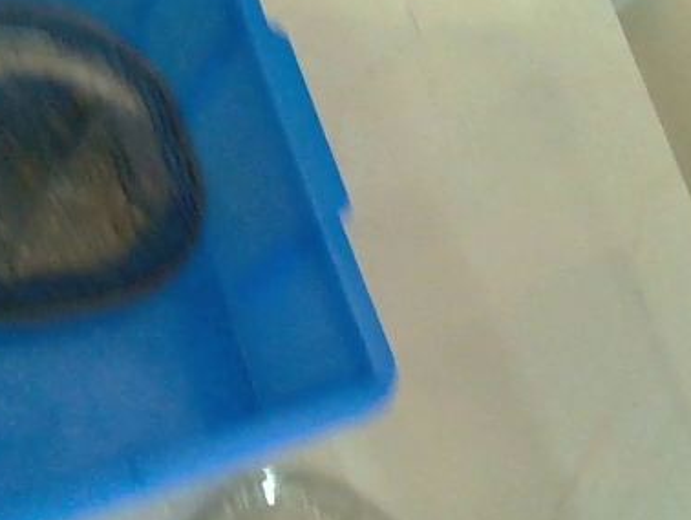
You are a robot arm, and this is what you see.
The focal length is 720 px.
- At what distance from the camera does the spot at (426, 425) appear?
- 39.1 centimetres
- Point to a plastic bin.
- (318, 303)
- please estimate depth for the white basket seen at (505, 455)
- No white basket in this image
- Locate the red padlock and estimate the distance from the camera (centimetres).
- Red padlock not found
